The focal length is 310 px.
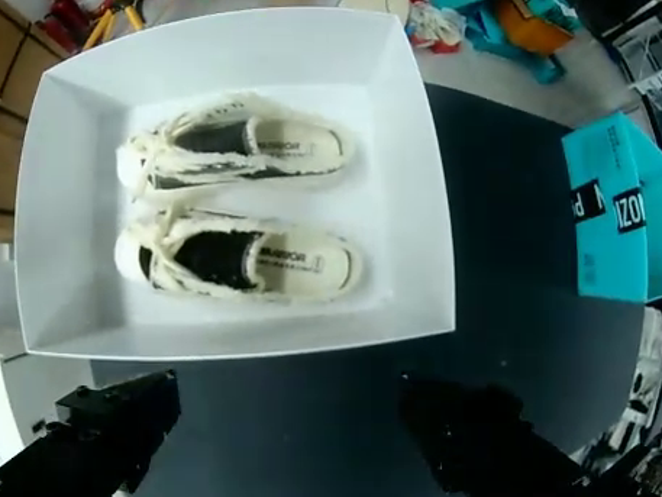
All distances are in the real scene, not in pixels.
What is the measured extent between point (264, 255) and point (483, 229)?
0.29m

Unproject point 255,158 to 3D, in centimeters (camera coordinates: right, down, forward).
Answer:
(-6.3, -7.8, 25.1)

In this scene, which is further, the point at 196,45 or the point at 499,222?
the point at 499,222

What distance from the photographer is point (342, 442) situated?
0.34 meters

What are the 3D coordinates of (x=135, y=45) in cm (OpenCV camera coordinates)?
(-17.8, -20.6, 20.4)

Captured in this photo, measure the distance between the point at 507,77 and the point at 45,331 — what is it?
199.3cm

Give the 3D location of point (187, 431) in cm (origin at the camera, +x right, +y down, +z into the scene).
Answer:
(-17.7, 23.4, 30.9)

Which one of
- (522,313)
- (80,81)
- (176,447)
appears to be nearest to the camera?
(80,81)

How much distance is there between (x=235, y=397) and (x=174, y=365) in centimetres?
8.4

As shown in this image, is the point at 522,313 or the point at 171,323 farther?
the point at 522,313

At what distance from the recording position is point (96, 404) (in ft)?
0.18

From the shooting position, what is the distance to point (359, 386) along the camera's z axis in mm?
346

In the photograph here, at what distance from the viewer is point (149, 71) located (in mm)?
254

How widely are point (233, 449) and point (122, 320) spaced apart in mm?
219

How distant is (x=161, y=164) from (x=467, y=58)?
1.64m

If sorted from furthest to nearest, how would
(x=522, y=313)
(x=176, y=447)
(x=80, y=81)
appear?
(x=522, y=313) > (x=176, y=447) > (x=80, y=81)

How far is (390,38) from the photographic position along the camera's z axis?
255 mm

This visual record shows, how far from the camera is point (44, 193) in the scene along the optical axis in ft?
0.65

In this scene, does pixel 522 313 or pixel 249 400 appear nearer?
pixel 249 400

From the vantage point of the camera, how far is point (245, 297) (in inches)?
9.33

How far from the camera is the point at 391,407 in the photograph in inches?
13.82

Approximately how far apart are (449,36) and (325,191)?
55.50 inches

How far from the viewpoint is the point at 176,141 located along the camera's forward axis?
256 mm
